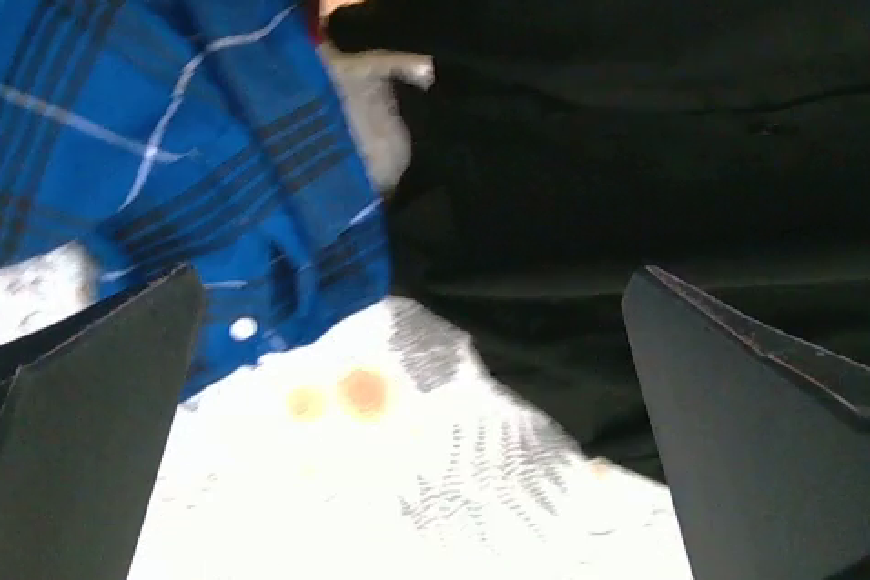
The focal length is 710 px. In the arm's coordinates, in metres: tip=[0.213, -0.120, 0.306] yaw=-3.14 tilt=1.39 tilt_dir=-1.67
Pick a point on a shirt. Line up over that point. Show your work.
Shirt: pixel (82, 62)
Spot straight below the gripper: (152, 450)
Offset right in the image ≈ -0.079 m
Offset up in the image ≈ 0.148 m
Image right, in the arm's axes = (cos(yaw), sin(yaw)) = (cos(-3.14), sin(-3.14)) = (-1.000, -0.002)
Image up, in the arm's axes = (-sin(yaw), cos(yaw)) = (0.002, -1.000)
Move = offset right × image right + offset up × image up = -0.079 × (-1.000, -0.002) + 0.148 × (0.002, -1.000) = (0.079, -0.148) m
Target = tip + move = (0.213, -0.120) + (0.079, -0.148) = (0.292, -0.268) m
Distance to move = √(0.079² + (-0.148)²) = 0.168 m
Lined up before moving (within 0.02 m)? 0.168 ≥ 0.02, so no
